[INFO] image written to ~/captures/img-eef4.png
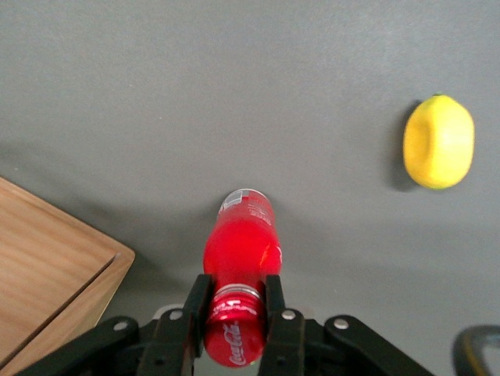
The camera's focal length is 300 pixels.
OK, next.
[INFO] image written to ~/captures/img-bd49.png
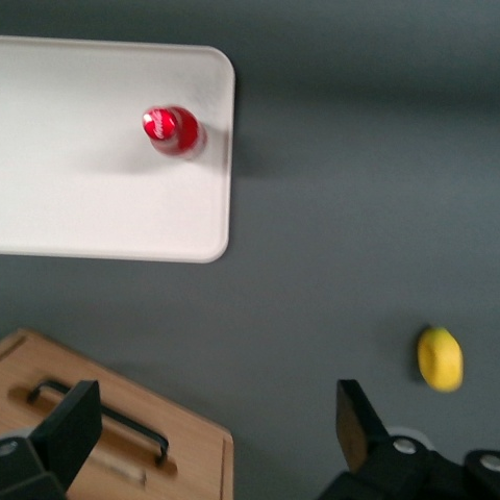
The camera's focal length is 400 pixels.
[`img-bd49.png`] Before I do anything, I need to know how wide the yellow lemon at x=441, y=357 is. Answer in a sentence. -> The real-world width of the yellow lemon at x=441, y=357 is close to 6.1 centimeters.
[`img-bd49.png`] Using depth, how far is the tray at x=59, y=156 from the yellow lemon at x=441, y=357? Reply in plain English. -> Straight-line distance, the tray at x=59, y=156 to the yellow lemon at x=441, y=357: 56.5 centimeters.
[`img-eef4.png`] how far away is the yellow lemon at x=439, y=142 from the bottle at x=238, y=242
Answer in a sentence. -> A string stretched from the bottle at x=238, y=242 to the yellow lemon at x=439, y=142 would measure 20.2 centimeters.
